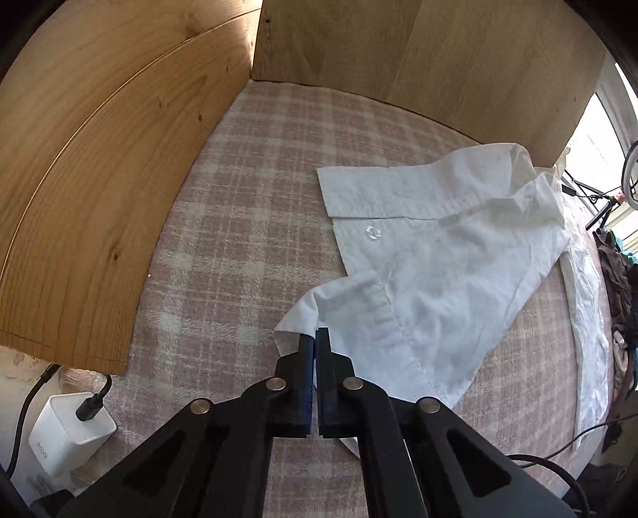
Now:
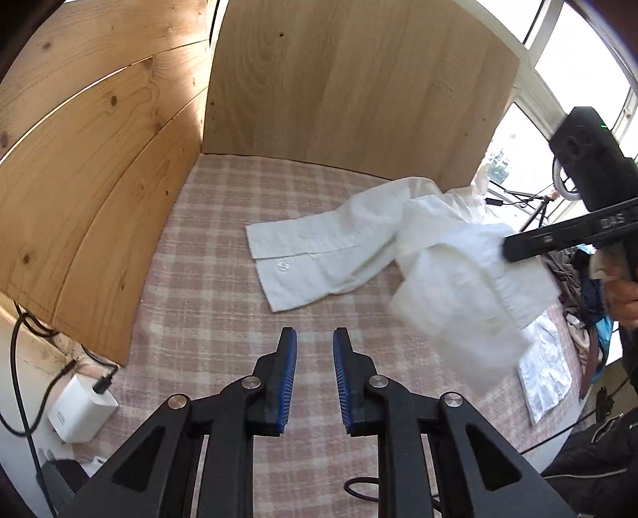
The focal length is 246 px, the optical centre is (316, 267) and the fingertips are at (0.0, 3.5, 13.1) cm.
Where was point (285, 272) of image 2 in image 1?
[376, 242]
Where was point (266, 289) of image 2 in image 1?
[348, 265]
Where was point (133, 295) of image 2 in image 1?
[135, 266]
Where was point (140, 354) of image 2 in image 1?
[145, 361]
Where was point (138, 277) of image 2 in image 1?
[145, 237]
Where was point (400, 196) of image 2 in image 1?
[502, 164]
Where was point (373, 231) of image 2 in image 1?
[479, 200]
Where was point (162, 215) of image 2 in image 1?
[191, 148]
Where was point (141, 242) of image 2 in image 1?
[155, 182]
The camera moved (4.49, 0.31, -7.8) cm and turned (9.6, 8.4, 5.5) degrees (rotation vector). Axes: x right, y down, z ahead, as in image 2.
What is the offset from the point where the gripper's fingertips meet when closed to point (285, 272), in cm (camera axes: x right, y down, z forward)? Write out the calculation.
Same point in image 1: (376, 242)
Lens distortion: small
Corrected for the turn = (376, 242) rotated by (-9.6, -8.4, -5.5) degrees = (338, 280)
Parallax in x = 338 - 285 = 53 px
Pixels from centre = 338 - 316 = 22 px
Depth = (focal length · move right - pixels from centre · move ahead) / parallax = (246 · 4.49 - 22 · (-7.8)) / 53 = (1104.54 - (-171.6)) / 53 = 1276.14 / 53 = 24.1 cm
Right of the camera = (x - centre x) · depth / focal length = (285 - 316) · 24.1 / 246 = -3.0 cm
Down from the camera = (y - centre y) · depth / focal length = (272 - 267) · 24.1 / 246 = 0.5 cm
From the fingertips = (right, down, depth) - fingertips = (-3.0, 0.5, 24.1) - (0.0, 3.5, 13.1) = (-3.0, -3.0, 11.0) cm
Is that point where the fingertips would close? no
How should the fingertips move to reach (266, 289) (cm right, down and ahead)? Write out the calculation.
Same point in image 1: (348, 265)
Lens distortion: small
Corrected for the turn = (348, 265) rotated by (-9.6, -8.4, -5.5) degrees = (314, 305)
Parallax in x = 314 - 266 = 48 px
Pixels from centre = 314 - 316 = -2 px
Depth = (focal length · move right - pixels from centre · move ahead) / parallax = (246 · 4.49 - (-2) · (-7.8)) / 48 = (1104.54 - 15.6) / 48 = 1088.94 / 48 = 22.7 cm
Right of the camera = (x - centre x) · depth / focal length = (266 - 316) · 22.7 / 246 = -4.6 cm
Down from the camera = (y - centre y) · depth / focal length = (289 - 267) · 22.7 / 246 = 2.0 cm
From the fingertips = (right, down, depth) - fingertips = (-4.6, 2.0, 22.7) - (0.0, 3.5, 13.1) = (-4.6, -1.5, 9.6) cm
Is that point where the fingertips would close? no
